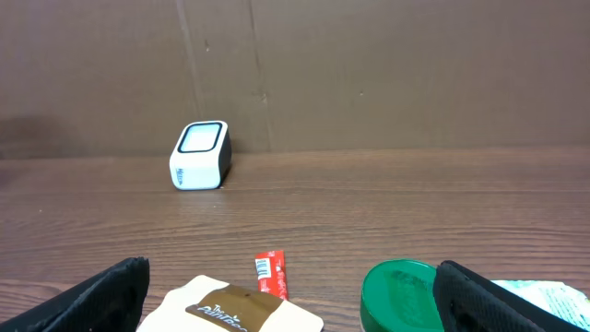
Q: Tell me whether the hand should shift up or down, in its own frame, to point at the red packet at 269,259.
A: down
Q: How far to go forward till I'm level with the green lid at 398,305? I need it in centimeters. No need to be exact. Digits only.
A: 6
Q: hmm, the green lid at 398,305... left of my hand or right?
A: right
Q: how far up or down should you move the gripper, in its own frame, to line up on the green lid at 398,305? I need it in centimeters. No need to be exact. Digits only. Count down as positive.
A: 9
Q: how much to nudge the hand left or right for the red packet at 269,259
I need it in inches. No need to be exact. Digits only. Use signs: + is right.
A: -1
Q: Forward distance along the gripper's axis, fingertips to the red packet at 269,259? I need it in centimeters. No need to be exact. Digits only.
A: 20
